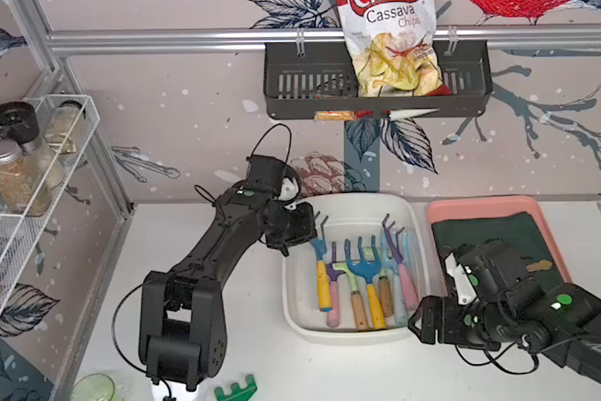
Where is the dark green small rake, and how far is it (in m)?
(239, 397), 0.921 m
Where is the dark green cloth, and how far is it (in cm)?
(498, 237), 115.0 cm
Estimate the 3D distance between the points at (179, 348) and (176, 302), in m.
0.062
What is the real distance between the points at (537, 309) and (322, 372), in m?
0.500
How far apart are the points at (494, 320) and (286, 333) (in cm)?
42.6
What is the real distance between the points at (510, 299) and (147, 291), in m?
0.430
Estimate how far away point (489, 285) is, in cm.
62.3
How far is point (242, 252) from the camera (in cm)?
74.3
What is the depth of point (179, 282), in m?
0.630
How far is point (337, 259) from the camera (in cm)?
111.7
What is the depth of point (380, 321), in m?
0.993
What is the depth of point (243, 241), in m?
0.737
